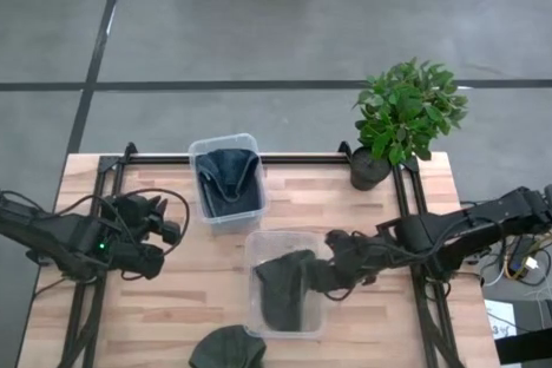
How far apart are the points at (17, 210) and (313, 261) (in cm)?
54.1
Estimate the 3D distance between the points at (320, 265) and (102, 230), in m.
0.403
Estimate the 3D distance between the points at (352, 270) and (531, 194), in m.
0.358
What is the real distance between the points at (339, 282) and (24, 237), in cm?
66.1
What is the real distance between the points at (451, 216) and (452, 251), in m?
0.262
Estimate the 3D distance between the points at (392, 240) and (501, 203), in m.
0.198
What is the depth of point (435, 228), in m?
0.638
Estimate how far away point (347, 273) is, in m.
0.730
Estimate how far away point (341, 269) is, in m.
0.739
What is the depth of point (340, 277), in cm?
74.3
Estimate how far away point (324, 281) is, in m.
0.695
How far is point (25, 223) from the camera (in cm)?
65.1
